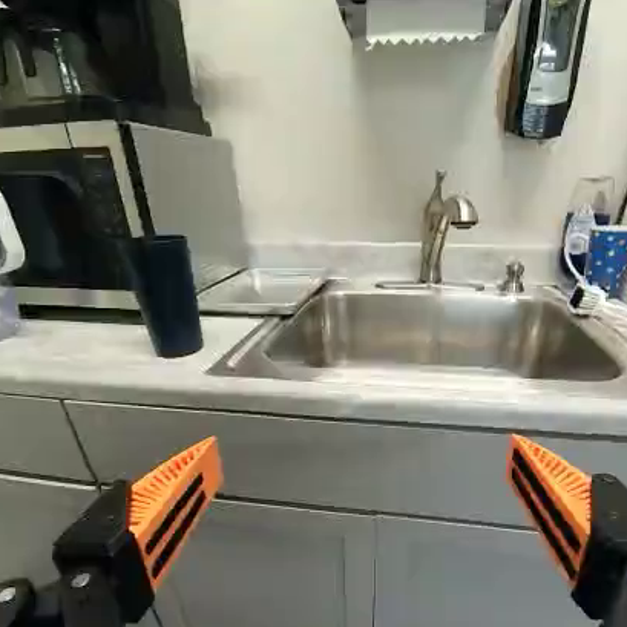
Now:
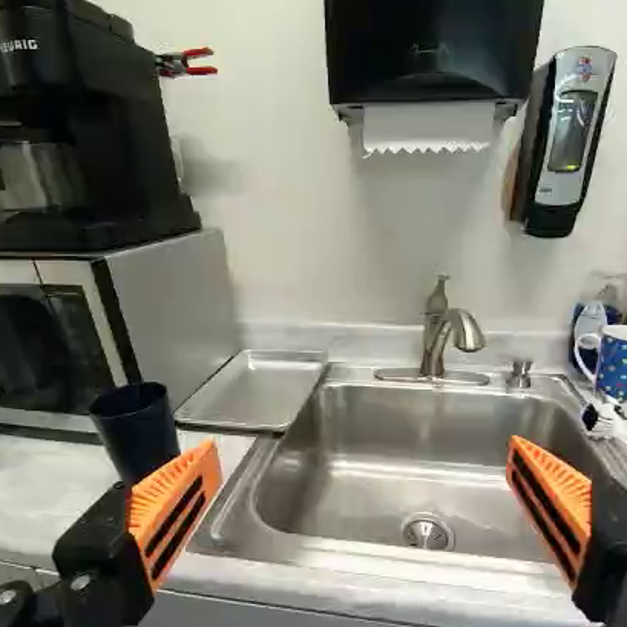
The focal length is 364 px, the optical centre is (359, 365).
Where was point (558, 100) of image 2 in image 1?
[545, 3]
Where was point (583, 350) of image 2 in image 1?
[573, 255]
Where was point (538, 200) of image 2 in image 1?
[530, 99]
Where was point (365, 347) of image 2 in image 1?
[366, 265]
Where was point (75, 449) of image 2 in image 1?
[99, 326]
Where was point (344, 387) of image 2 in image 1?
[346, 295]
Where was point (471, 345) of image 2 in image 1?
[466, 219]
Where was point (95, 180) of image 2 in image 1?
[120, 70]
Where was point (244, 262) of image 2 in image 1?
[252, 183]
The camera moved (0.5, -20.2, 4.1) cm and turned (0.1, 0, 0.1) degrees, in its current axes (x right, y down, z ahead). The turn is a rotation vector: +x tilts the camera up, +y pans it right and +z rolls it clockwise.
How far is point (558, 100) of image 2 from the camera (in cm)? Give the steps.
Match in image 1: (545, 3)
Lens distortion: too large to triangulate
Estimated depth ≈ 53.8 cm
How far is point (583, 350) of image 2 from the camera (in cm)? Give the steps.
Match in image 1: (573, 255)
Lens distortion: small
Corrected for the turn = (573, 255) rotated by (-0.1, 0, -0.1) degrees = (573, 255)
Disparity in y = 255 − 350 = -95 px
Pixels from centre = 255 − 365 = -110 px
Depth = (focal length × move down − pixels from centre × move ahead) ÷ disparity = (364 × (-20.2) − (-110) × 4.1) ÷ (-95) = (-7352.8 − (-451)) ÷ (-95) = -6901.8 ÷ (-95) = 72.7 cm
